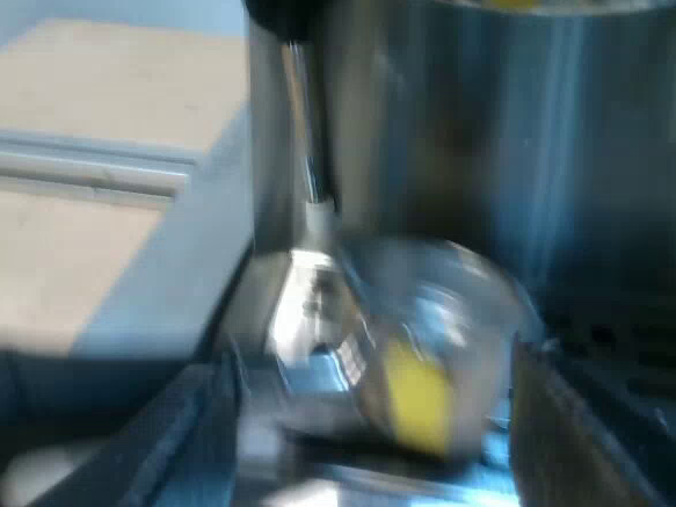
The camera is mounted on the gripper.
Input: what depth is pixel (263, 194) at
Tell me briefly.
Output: Close to 325 millimetres.
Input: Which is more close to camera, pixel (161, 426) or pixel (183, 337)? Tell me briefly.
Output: Pixel (161, 426) is nearer.
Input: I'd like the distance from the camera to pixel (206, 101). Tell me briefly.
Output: Maybe 614 millimetres.
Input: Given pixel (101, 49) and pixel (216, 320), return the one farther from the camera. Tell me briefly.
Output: It's pixel (101, 49).
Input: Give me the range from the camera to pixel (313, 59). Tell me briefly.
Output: 273 millimetres or so.
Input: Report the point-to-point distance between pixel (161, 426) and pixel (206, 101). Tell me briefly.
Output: I'd say 547 millimetres.
